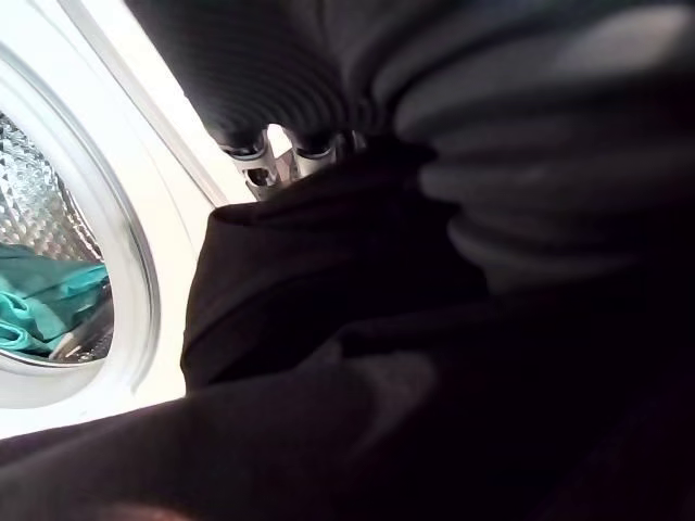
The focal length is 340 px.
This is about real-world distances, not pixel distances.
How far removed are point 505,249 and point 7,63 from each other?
298 mm

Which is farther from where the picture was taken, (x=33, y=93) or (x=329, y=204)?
(x=33, y=93)

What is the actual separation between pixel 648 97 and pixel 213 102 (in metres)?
0.07

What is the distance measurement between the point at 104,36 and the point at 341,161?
209 mm

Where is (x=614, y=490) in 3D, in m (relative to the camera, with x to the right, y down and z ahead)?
(0.039, 0.031, 0.050)

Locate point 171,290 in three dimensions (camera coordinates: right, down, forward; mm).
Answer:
(-138, 8, 258)

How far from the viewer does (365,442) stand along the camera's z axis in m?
0.06

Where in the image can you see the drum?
(35,206)

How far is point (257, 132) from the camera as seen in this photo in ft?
0.33

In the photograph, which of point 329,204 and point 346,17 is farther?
point 329,204

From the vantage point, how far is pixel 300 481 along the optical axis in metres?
0.06

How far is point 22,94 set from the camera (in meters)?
0.21

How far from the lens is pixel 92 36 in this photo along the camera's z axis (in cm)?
19.5

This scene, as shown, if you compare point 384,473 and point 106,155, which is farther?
point 106,155

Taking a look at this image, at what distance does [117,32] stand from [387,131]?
219mm

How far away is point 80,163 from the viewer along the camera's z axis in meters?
0.22

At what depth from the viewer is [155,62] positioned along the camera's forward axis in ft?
0.66

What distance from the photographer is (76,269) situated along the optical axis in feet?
1.48
